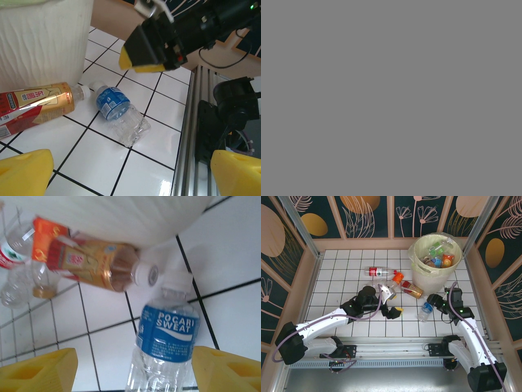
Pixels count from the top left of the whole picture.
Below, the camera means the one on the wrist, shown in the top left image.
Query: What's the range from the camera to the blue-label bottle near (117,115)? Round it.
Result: approximately 34 cm
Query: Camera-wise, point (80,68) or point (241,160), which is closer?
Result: point (241,160)
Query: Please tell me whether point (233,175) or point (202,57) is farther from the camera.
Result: point (202,57)
